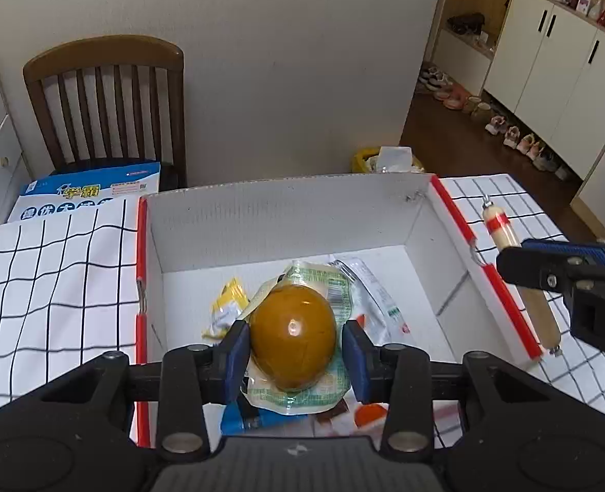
<question>Which is further into the scene, the spot at pixel column 415, row 19 or the spot at pixel column 179, row 9?
A: the spot at pixel column 415, row 19 B: the spot at pixel column 179, row 9</question>
<answer>A: the spot at pixel column 415, row 19</answer>
<question>Judging by depth only, is the spot at pixel column 569, row 13 nearer to the viewer than the spot at pixel column 120, row 227?
A: No B: Yes</question>
<answer>A: No</answer>
<question>Depth order question: does the spot at pixel column 2, row 146 come after the spot at pixel column 12, row 303 going away from the camera?
A: Yes B: No</question>
<answer>A: Yes</answer>
<question>I want to know how far the spot at pixel column 603, row 275 is from the camera.
A: 26.5 centimetres B: 9.9 centimetres C: 43.4 centimetres D: 16.1 centimetres</question>
<answer>B: 9.9 centimetres</answer>
<question>How far would I have to move to get from the spot at pixel column 12, row 303 to the spot at pixel column 179, row 9 in a straight line?
A: 80.4 centimetres B: 156.2 centimetres C: 21.3 centimetres D: 41.4 centimetres</question>
<answer>A: 80.4 centimetres</answer>
<question>How far from the spot at pixel column 569, row 13 is the spot at pixel column 120, row 227?
A: 369.3 centimetres B: 231.8 centimetres</question>
<answer>B: 231.8 centimetres</answer>
<question>How far apart are the spot at pixel column 2, row 146 and the spot at pixel column 415, row 19 in real space, point to point?
A: 192.1 centimetres B: 297.9 centimetres C: 123.9 centimetres</question>
<answer>C: 123.9 centimetres</answer>
